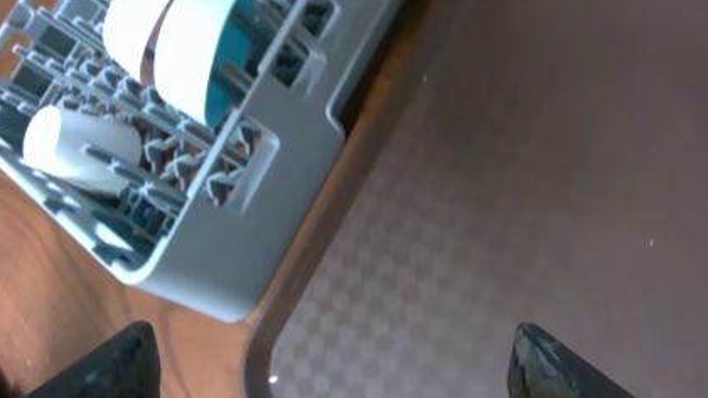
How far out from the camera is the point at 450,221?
0.357 metres

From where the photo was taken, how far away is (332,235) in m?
0.402

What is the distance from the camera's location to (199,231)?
0.354 m

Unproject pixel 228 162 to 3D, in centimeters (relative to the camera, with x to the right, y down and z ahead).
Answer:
(-8.4, -2.4, 36.2)

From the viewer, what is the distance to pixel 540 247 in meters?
0.323

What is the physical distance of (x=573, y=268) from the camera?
1.019 feet

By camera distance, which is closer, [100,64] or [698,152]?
[698,152]

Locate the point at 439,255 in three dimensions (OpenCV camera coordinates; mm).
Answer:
(53, 35, 353)

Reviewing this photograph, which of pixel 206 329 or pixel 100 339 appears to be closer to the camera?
pixel 206 329

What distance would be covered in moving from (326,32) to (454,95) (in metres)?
0.101

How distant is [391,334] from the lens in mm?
350

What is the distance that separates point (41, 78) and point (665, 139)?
2.279 ft

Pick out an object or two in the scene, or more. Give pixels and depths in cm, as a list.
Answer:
- small white cup [69, 145]: 45.6 cm
- white bowl [139, 12]: 44.2 cm

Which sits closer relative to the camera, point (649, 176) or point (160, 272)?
point (649, 176)

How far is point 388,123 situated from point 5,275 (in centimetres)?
49.3

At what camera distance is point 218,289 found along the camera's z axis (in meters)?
0.383

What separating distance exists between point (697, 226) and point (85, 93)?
0.623 meters

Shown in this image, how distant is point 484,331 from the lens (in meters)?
0.323
